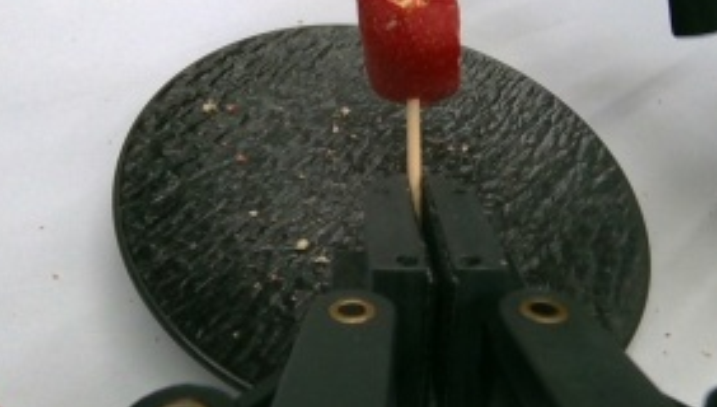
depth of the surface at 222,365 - 15.7 cm
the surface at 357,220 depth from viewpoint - 21.9 cm
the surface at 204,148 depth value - 22.3 cm
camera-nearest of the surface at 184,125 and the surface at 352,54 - The surface at 184,125
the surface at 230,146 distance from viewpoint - 22.9 cm
